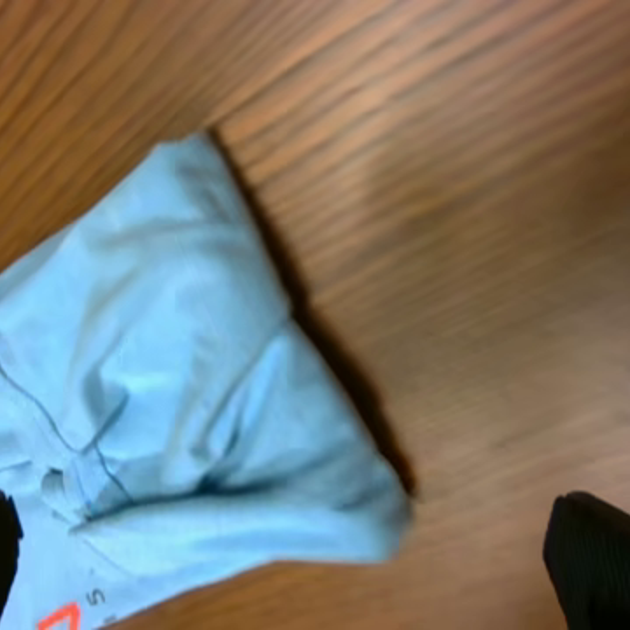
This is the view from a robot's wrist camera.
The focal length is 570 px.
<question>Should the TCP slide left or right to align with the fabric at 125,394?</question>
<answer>left</answer>
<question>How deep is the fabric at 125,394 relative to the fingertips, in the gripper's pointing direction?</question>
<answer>approximately 15.0 cm</answer>
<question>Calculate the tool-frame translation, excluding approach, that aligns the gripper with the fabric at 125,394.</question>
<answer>7.3 cm to the left and 7.2 cm down</answer>
